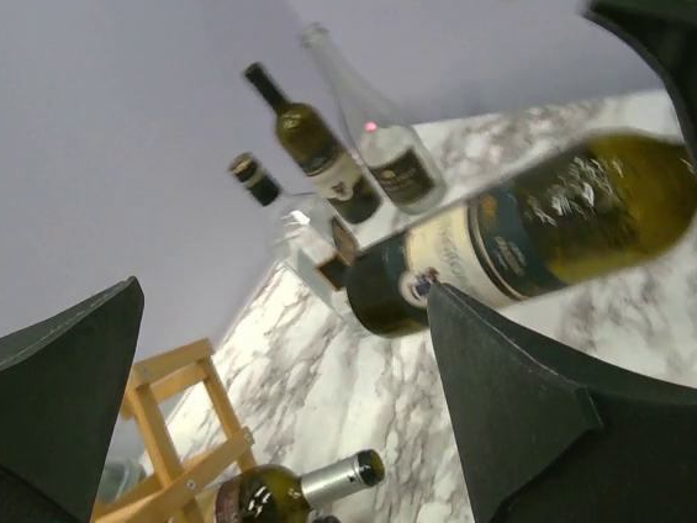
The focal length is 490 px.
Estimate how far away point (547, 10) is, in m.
0.631
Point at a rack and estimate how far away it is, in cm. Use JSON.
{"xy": [157, 434], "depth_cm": 41.4}
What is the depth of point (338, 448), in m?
0.531
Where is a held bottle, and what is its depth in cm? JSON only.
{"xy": [524, 239], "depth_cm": 26.2}
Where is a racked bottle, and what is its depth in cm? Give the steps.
Location: (290, 492)
Opposite edges: (215, 504), (383, 479)
Apparent span = sqrt((383 - 215)^2 + (504 - 479)^2) = 170 px
Physical span ≈ 15.2 cm
Distance = focal length * physical span / apparent span = 490 * 15.2 / 170 = 43.8 cm
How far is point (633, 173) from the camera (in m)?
0.229
